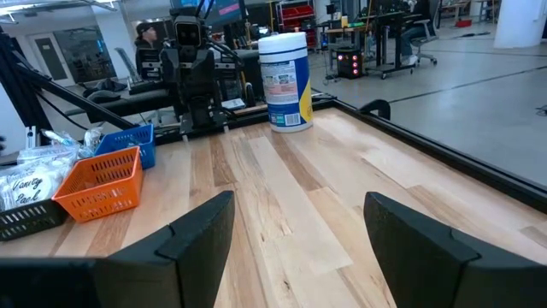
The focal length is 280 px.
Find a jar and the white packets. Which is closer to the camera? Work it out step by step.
Jar: pixel (285, 81), depth ≈ 59.9 cm
White packets: pixel (25, 185), depth ≈ 43.1 cm
Depths: 43.1 < 59.9
Closer: white packets
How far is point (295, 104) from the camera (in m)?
0.622
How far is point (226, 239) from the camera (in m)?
0.094
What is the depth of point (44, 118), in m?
0.627
